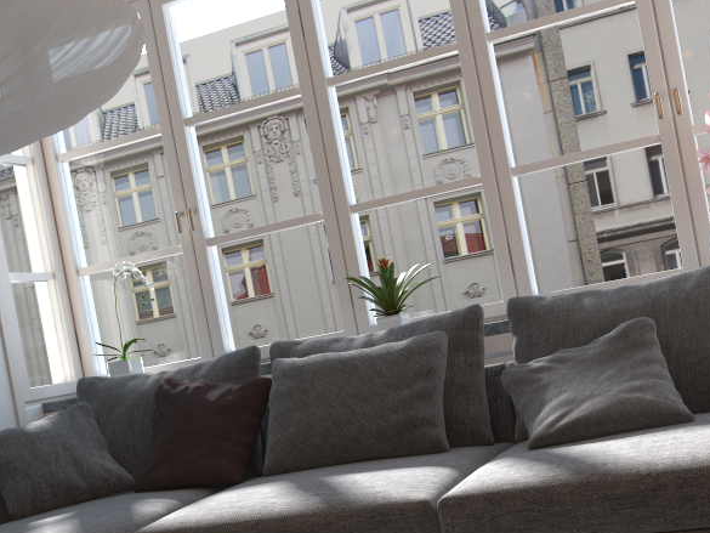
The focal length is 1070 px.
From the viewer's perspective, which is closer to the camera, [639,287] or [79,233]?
[639,287]

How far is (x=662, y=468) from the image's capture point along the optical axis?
253 centimetres

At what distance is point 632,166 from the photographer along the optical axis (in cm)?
5757

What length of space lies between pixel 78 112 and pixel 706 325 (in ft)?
6.32

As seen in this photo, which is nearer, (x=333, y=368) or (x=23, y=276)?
(x=333, y=368)

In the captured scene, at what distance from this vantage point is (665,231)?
56770 mm

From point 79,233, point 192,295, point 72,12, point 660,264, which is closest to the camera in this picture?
point 72,12

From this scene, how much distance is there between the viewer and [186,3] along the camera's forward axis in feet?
131

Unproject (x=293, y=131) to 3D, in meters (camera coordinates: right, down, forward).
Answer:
(-3.67, -7.95, 64.47)

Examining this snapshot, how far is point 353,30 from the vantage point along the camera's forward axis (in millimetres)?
62759

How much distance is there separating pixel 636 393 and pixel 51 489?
6.65 feet

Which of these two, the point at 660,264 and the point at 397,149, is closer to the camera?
the point at 660,264

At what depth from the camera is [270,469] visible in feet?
11.7

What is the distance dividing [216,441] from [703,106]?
55854mm

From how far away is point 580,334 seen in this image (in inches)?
134

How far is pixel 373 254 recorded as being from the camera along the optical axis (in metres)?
62.9

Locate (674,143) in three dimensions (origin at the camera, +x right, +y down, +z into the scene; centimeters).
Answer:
(117, -45, 395)

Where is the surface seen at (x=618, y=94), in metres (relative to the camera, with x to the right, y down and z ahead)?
(14.04, -9.14, 57.81)

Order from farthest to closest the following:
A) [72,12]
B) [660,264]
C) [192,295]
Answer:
[660,264], [192,295], [72,12]

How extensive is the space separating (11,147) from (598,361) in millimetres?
1771

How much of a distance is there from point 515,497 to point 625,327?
0.86 m

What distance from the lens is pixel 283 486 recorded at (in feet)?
10.6

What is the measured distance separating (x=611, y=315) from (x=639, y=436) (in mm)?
601
